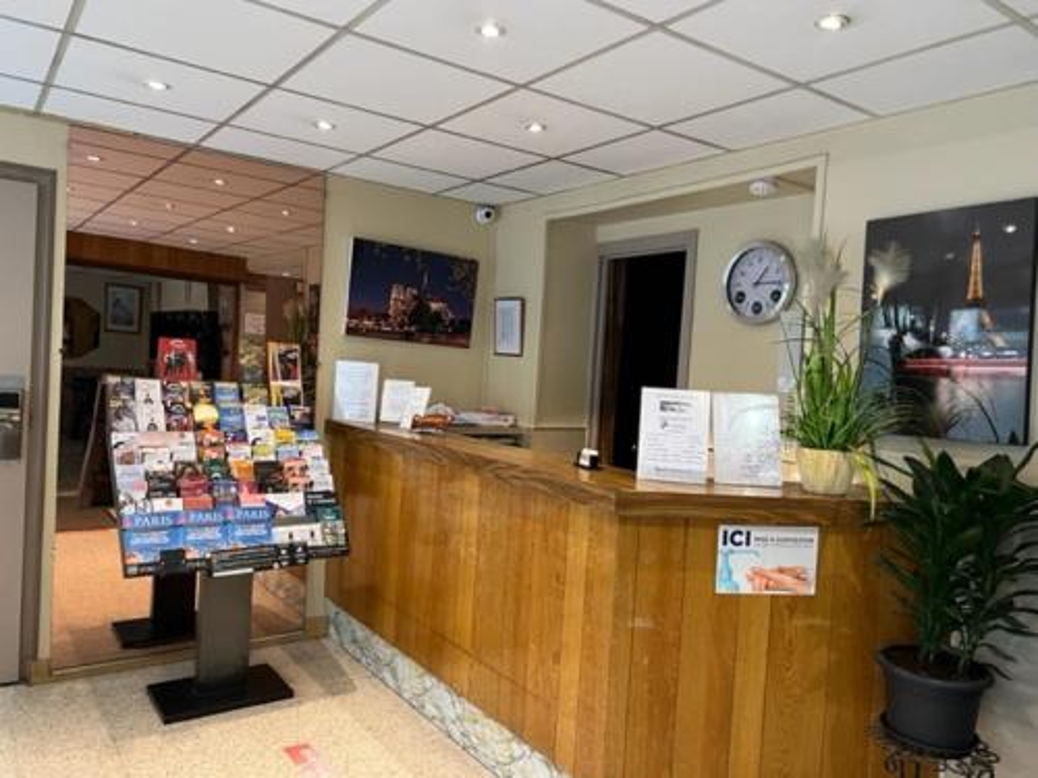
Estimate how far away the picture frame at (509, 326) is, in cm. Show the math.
Edges: (510, 296), (508, 357)
Actual size ~ 39.0 cm
Apparent size = sqrt((510 - 508)**2 + (357 - 296)**2) = 61 px
Focal length ~ 770 px
Distance from the camera = focal length * actual size / apparent size = 770 * 39.0 / 61 = 492.3 cm
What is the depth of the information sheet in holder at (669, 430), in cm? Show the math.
Edges: (673, 388), (673, 483)
Actual size ~ 31.6 cm
Apparent size = 483 - 388 = 95 px
Distance from the camera = focal length * actual size / apparent size = 770 * 31.6 / 95 = 256.1 cm
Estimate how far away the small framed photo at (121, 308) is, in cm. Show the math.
Edges: (123, 283), (123, 332)
Actual size ~ 32.1 cm
Apparent size = 332 - 283 = 49 px
Distance from the camera = focal length * actual size / apparent size = 770 * 32.1 / 49 = 504.4 cm
